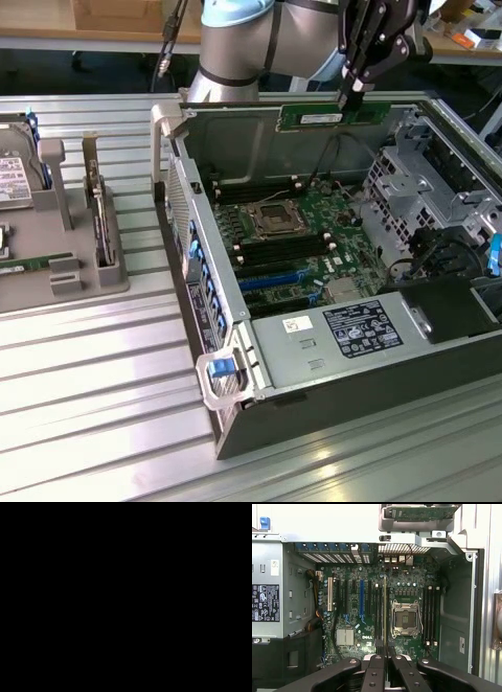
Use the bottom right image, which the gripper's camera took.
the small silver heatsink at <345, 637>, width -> ~1.7 inches
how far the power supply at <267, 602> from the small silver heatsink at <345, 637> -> ~7.9 inches
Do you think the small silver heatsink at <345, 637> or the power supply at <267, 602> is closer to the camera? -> the power supply
